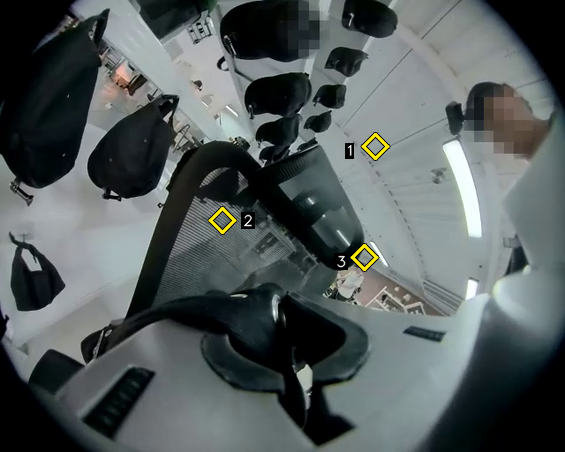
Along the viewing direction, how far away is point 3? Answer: Around 494.2 cm
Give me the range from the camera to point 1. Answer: Around 179.2 cm
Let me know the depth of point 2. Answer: Around 23.9 cm
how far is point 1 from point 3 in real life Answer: Around 449.9 cm
